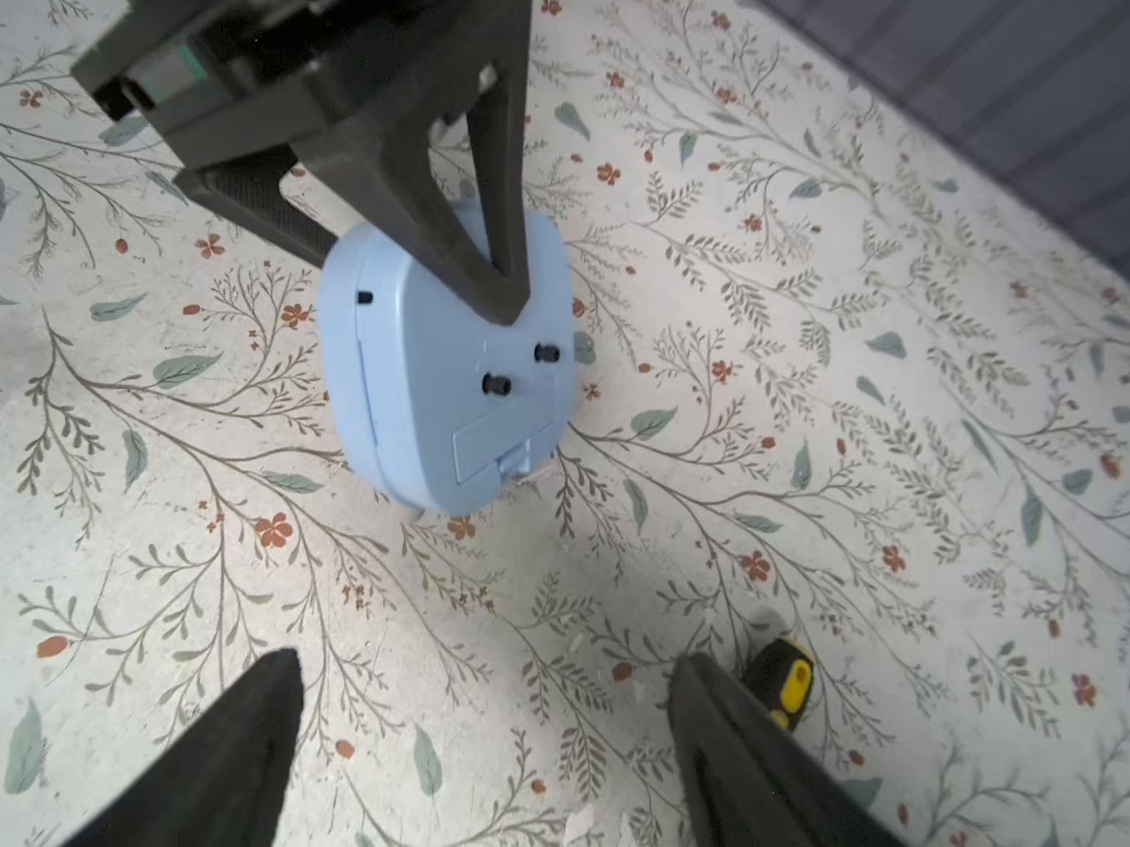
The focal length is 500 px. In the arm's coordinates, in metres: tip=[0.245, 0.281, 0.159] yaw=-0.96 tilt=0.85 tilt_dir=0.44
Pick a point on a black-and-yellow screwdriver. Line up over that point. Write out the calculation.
Black-and-yellow screwdriver: pixel (781, 679)
Going straight down, the gripper lands at: (431, 633)
Error right in the image ≈ 0.167 m
Error up in the image ≈ -0.018 m
Image right, in the arm's axes = (cos(yaw), sin(yaw)) = (cos(-0.96), sin(-0.96)) = (0.574, -0.819)
Image up, in the arm's axes = (-sin(yaw), cos(yaw)) = (0.819, 0.574)
Move = error right · image right + error up · image up = 0.167 · (0.574, -0.819) + (-0.018) · (0.819, 0.574) = (0.081, -0.147) m
New position = tip + move = (0.245, 0.281) + (0.081, -0.147) = (0.326, 0.134) m
Distance to move = √(0.081² + (-0.147)²) = 0.168 m
Lined up to begin with (within 0.02 m)? 0.168 ≥ 0.02, so no
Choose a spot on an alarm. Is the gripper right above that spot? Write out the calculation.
Alarm: pixel (443, 375)
Going straight down, the gripper lands at: (431, 633)
Error right in the image ≈ -0.010 m, after correcting for the viewing angle (in raw pixels, the point is right of the landing spot)
Error up in the image ≈ 0.068 m
Image right, in the arm's axes = (cos(yaw), sin(yaw)) = (cos(-0.96), sin(-0.96)) = (0.574, -0.819)
Image up, in the arm's axes = (-sin(yaw), cos(yaw)) = (0.819, 0.574)
Move = error right · image right + error up · image up = -0.010 · (0.574, -0.819) + 0.068 · (0.819, 0.574) = (0.050, 0.047) m
New position = tip + move = (0.245, 0.281) + (0.050, 0.047) = (0.295, 0.328) m
Distance to move = √(0.050² + 0.047²) = 0.069 m
Lined up (within 0.02 m)? 0.069 ≥ 0.02, so no
